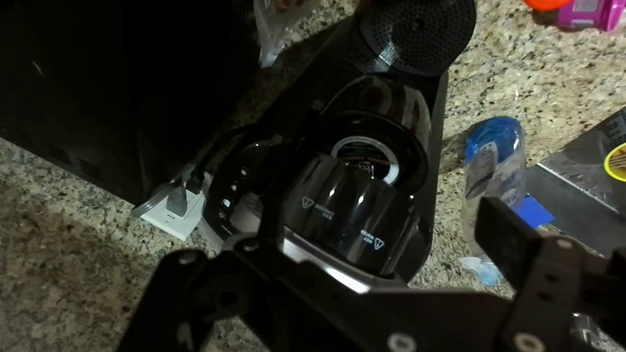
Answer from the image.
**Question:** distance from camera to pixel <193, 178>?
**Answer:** 20.3 in

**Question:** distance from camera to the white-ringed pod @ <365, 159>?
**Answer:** 10.3 in

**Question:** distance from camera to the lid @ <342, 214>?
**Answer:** 8.5 in

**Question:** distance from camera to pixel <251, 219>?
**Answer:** 8.4 in

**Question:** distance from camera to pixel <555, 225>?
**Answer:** 24.8 in

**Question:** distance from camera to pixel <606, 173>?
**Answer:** 26.5 in

